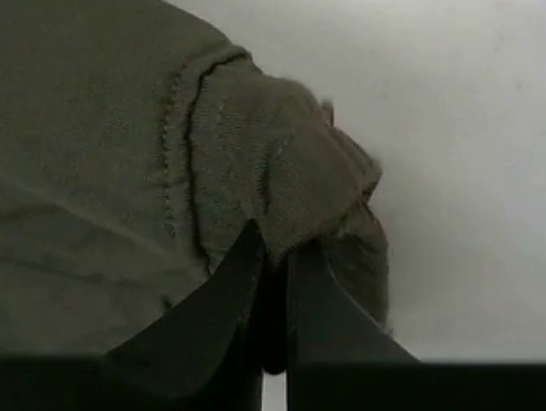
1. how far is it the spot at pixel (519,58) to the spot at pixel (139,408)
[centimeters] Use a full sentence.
Taking depth into account, the spot at pixel (519,58) and the spot at pixel (139,408) are 38.2 cm apart.
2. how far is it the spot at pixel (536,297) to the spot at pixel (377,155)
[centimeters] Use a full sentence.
Taking depth into account, the spot at pixel (536,297) and the spot at pixel (377,155) are 12.8 cm apart.
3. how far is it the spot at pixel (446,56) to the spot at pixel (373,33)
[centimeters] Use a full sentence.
Taking depth into account, the spot at pixel (446,56) and the spot at pixel (373,33) are 4.5 cm apart.
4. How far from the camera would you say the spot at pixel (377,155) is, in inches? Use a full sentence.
In camera coordinates, the spot at pixel (377,155) has a depth of 16.2 in.
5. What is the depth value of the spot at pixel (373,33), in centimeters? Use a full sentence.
The spot at pixel (373,33) has a depth from the camera of 39.9 cm.
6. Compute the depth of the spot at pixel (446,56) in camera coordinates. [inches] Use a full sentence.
From where the picture was taken, the spot at pixel (446,56) is about 15.4 in away.
